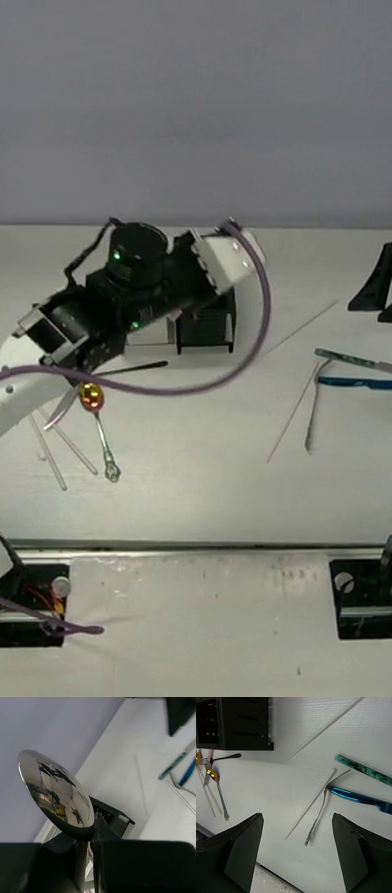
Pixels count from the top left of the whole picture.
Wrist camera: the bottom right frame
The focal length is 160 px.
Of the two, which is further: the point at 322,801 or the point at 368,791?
the point at 322,801

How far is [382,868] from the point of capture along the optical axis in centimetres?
6.0

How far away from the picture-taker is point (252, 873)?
0.117 meters

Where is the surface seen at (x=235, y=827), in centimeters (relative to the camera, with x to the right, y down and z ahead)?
(-3.9, 2.2, 10.7)

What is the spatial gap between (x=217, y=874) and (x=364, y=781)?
27.6cm

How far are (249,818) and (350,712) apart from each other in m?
0.257

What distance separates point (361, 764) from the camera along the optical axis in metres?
0.280

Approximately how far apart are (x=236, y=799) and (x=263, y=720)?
272 mm

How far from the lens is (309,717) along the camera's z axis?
32.0 centimetres

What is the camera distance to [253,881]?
0.564 metres

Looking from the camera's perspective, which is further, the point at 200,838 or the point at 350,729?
the point at 200,838

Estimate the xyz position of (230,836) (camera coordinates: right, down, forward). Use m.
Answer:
(-0.036, 0.023, 0.090)

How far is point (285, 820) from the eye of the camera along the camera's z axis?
417 millimetres

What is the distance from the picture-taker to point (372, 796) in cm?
28.4

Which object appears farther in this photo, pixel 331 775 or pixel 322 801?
pixel 322 801

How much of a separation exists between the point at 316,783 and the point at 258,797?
192 millimetres

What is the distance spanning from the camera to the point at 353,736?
0.282 meters
